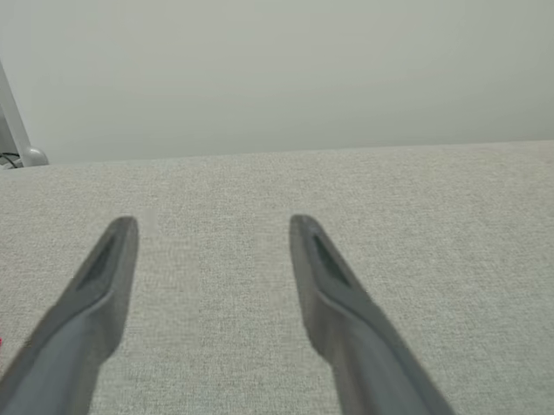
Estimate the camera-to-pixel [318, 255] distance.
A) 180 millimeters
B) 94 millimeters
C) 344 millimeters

B

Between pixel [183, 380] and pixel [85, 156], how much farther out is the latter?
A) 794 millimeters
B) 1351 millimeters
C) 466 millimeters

C

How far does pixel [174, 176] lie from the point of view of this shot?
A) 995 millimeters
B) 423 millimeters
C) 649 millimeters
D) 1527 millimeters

B

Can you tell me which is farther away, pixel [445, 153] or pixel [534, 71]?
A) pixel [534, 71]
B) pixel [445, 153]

A

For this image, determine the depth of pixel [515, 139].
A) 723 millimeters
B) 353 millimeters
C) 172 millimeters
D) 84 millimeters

A

